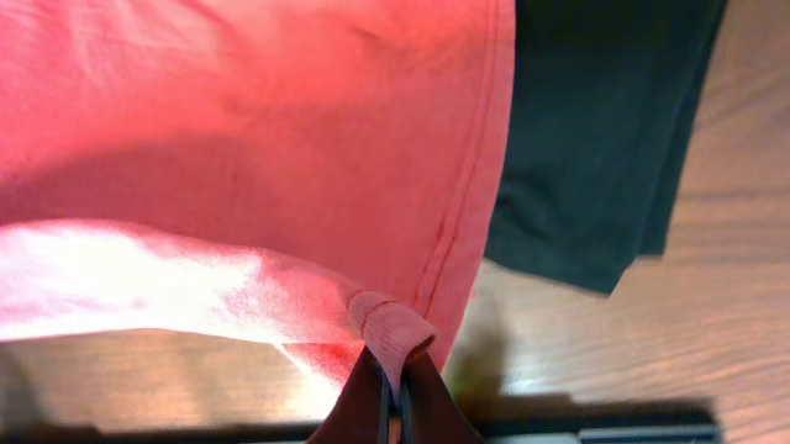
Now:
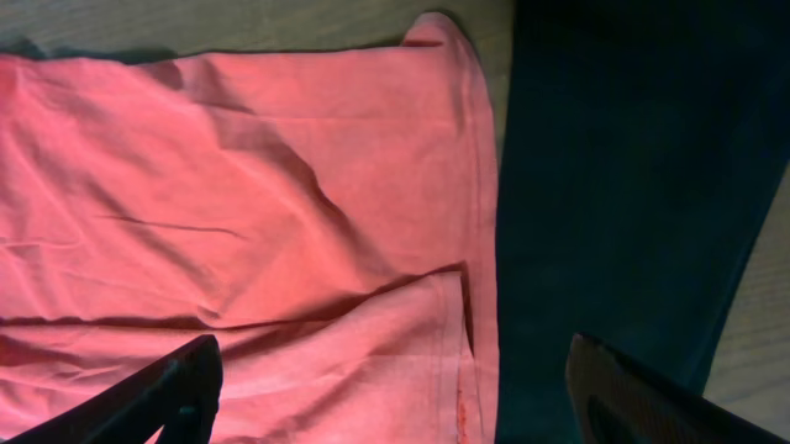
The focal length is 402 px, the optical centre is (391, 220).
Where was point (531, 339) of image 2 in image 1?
[545, 75]
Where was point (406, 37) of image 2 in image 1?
out of view
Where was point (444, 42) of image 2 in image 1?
out of view
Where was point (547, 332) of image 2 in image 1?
[559, 66]
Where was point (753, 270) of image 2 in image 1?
out of view
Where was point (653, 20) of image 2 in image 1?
out of view
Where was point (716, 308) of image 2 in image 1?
[708, 25]
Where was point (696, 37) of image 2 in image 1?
out of view
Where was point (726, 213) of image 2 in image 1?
out of view
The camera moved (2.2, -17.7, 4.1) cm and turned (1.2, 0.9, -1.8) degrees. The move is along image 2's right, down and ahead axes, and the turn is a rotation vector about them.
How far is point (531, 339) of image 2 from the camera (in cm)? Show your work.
Match in image 1: (545, 75)
Lens distortion: small
Corrected for the turn = (545, 75) rotated by (-1.2, -0.9, 1.8) degrees = (541, 90)
Disparity in y = 90 − 339 = -249 px
Pixels from centre = 90 − 220 = -130 px
Depth = (focal length × move down − pixels from centre × move ahead) ÷ disparity = (402 × (-17.7) − (-130) × 4.1) ÷ (-249) = (-7115.4 − (-533)) ÷ (-249) = -6582.4 ÷ (-249) = 26.4 cm
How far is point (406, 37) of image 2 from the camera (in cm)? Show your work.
Match in image 1: out of view, so can't triangulate
Depth ≈ 26.4 cm
